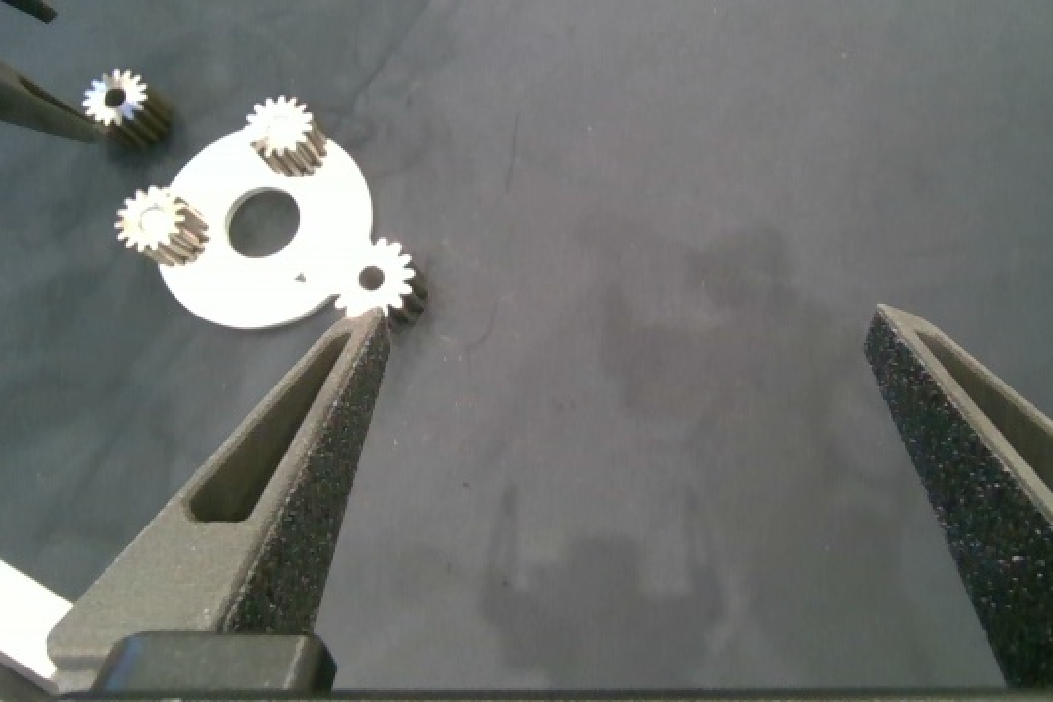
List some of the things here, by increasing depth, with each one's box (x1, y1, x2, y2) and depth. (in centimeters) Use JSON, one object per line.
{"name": "metal gear", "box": [335, 239, 428, 325], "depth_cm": 38.0}
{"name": "metal gear", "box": [116, 187, 209, 266], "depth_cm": 38.1}
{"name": "metal gear", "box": [246, 97, 327, 177], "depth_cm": 39.5}
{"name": "white round plate", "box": [160, 132, 373, 329], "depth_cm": 39.9}
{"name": "metal gear", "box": [83, 69, 172, 148], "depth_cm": 42.1}

